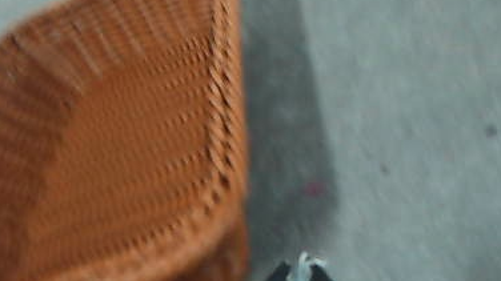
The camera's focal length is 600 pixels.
Q1. How far sideways must you move the gripper to be aligned with the basket at (68, 176), in centimetres?
A1. 15.0 cm left

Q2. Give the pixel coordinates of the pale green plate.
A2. No pale green plate in view, so I can't say.

